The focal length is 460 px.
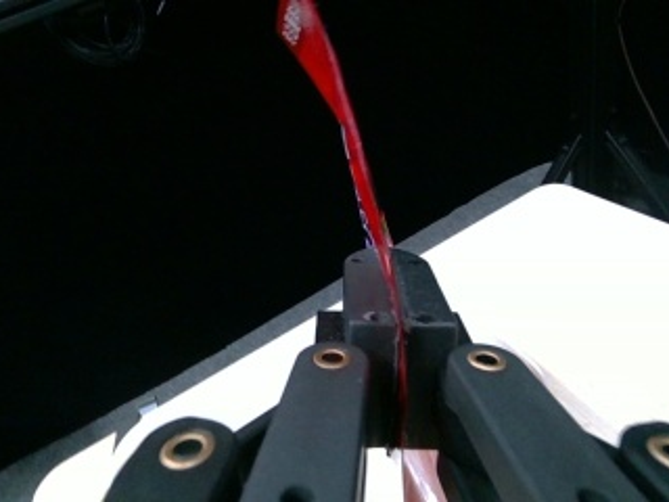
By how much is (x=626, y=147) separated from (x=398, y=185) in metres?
0.592

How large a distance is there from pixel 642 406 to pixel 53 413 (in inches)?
47.12

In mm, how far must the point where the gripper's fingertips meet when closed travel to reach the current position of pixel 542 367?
280

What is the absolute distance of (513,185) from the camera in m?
1.287

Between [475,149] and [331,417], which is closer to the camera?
[331,417]

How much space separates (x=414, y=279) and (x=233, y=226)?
3.109 ft

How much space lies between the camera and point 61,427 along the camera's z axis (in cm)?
109.9

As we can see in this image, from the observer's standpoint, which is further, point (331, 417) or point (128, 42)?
point (128, 42)

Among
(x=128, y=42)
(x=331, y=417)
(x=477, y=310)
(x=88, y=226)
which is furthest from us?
(x=88, y=226)

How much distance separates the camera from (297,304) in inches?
46.56

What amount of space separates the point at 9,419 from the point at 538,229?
1.187 m

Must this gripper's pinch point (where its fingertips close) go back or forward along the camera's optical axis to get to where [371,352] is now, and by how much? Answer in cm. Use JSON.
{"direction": "back", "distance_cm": 3.4}

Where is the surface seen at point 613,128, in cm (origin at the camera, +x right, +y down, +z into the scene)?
(71.5, -31.4, 115.4)

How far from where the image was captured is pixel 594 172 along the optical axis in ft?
3.955

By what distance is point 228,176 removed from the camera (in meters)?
0.949

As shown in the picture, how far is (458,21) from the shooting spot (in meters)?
1.002

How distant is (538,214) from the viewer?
47.2cm

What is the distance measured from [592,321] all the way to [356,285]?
0.331 meters

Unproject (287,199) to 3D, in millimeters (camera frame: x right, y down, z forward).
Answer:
(-106, -115, 1026)

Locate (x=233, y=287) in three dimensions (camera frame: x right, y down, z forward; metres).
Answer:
(-0.241, 0.087, 1.083)

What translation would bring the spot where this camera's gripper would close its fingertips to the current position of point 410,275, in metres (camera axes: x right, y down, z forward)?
(0.007, -0.002, -0.019)

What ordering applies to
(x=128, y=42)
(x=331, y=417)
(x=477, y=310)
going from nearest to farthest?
1. (x=331, y=417)
2. (x=477, y=310)
3. (x=128, y=42)

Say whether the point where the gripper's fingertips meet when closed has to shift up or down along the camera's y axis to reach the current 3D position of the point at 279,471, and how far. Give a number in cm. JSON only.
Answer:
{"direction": "down", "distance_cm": 1.8}

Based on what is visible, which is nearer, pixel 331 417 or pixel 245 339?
pixel 331 417

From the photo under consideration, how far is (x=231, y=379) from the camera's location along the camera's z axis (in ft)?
1.384

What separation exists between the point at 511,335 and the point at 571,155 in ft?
3.312

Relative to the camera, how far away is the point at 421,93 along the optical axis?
1.039m
